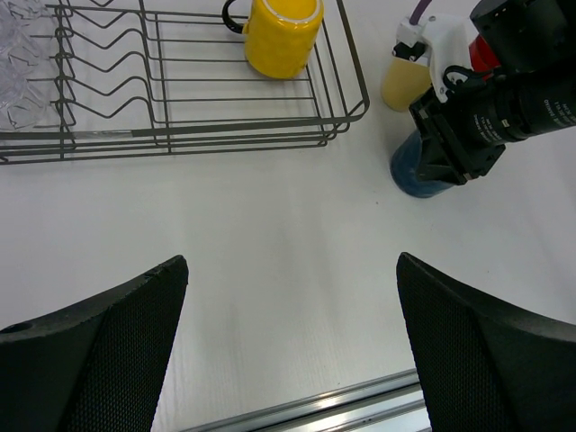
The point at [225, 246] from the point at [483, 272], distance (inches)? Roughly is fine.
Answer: It comes to 13 in.
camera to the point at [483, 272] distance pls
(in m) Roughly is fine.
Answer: 0.47 m from the camera.
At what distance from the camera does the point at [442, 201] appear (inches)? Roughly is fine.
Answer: Looks like 19 in.
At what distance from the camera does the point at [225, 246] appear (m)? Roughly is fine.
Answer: Estimated at 0.40 m.
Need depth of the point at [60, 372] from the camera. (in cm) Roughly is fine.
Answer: Around 7 cm.
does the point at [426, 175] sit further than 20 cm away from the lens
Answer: yes
